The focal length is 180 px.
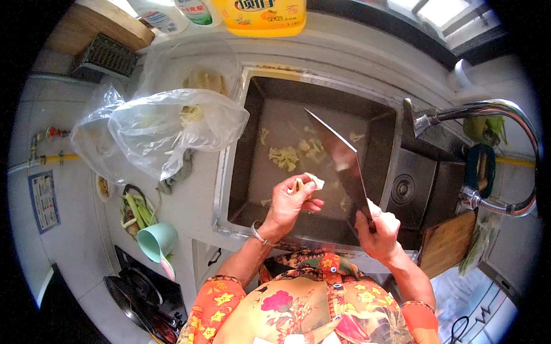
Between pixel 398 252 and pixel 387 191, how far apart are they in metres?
0.178

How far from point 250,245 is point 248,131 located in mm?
361

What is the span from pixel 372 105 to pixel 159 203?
0.726m

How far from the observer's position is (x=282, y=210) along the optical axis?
0.296 m

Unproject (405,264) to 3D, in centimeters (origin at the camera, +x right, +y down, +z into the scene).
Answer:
(22.8, 15.2, 23.4)

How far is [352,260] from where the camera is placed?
1.391 feet

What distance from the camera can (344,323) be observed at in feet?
0.522

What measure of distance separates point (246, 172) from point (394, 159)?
0.429 meters

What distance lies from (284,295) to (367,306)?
0.124 m

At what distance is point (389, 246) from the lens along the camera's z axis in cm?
22.8

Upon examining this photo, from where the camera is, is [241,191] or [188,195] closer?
[188,195]

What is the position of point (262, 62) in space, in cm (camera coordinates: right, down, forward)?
(-4.0, -28.0, 35.3)

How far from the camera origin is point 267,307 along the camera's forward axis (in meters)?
0.195

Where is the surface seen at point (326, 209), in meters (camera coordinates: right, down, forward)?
(0.152, 0.090, 0.546)

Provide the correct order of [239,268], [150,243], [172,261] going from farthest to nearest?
[172,261]
[150,243]
[239,268]

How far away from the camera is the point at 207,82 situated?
0.307 meters

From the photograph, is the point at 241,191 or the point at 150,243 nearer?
the point at 150,243

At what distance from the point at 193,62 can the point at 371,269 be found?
0.777 meters

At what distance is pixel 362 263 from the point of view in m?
0.434

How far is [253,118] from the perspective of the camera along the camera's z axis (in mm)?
532

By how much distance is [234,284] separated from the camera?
0.258 metres

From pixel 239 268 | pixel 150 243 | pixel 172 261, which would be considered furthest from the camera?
pixel 172 261
